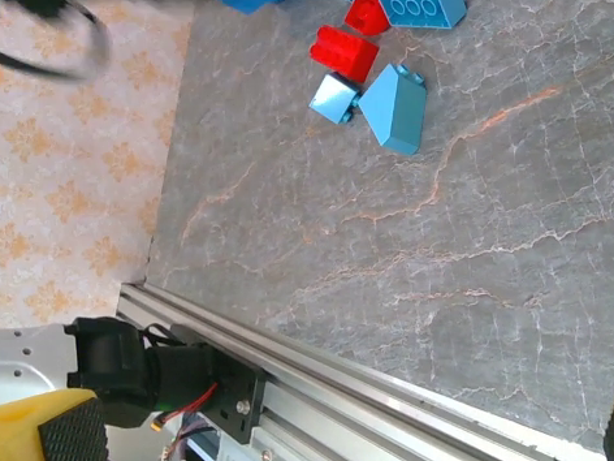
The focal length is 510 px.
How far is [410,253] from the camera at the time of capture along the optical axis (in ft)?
1.161

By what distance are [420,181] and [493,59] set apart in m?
0.094

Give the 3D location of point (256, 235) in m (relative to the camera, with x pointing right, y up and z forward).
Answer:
(-0.049, -0.004, 0.519)

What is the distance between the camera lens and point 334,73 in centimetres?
42.5

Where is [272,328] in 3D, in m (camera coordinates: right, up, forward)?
(-0.031, -0.090, 0.474)

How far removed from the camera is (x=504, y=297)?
0.291 meters

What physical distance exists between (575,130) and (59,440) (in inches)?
10.96

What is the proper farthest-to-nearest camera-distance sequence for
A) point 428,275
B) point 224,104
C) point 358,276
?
point 224,104, point 358,276, point 428,275

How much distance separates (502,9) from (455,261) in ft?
0.548

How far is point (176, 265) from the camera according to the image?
66.1 cm

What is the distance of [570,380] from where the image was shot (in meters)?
0.254

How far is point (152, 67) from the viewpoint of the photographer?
0.801 metres

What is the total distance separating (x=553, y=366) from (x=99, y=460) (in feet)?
0.786

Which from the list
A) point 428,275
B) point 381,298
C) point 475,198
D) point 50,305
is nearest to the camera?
point 475,198

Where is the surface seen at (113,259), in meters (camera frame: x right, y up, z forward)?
(-0.289, -0.044, 0.794)

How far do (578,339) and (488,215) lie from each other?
0.090 m

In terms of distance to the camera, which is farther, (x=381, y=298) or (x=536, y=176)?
(x=381, y=298)

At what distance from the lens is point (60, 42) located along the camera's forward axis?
2.379ft

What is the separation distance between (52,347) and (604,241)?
407 mm

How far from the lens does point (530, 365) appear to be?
0.273 m

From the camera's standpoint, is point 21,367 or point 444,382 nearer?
point 444,382

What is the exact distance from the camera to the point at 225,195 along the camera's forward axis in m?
0.582
